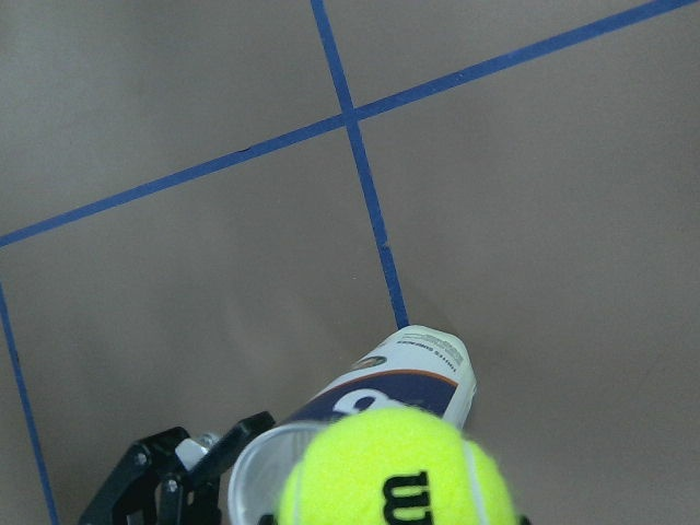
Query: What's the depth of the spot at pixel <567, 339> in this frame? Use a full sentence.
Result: Measured from the camera, the spot at pixel <567, 339> is 35.5cm away.
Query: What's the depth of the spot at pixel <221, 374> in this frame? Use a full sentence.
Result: Measured from the camera, the spot at pixel <221, 374> is 43.8cm away.
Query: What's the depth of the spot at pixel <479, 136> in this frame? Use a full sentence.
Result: Measured from the camera, the spot at pixel <479, 136> is 36.5cm away.
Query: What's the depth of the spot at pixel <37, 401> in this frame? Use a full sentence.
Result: Measured from the camera, the spot at pixel <37, 401> is 50.2cm away.
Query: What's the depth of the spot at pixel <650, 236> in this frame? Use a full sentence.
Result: Measured from the camera, the spot at pixel <650, 236> is 33.7cm away.
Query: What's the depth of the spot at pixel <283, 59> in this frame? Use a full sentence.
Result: Measured from the camera, the spot at pixel <283, 59> is 40.6cm away.
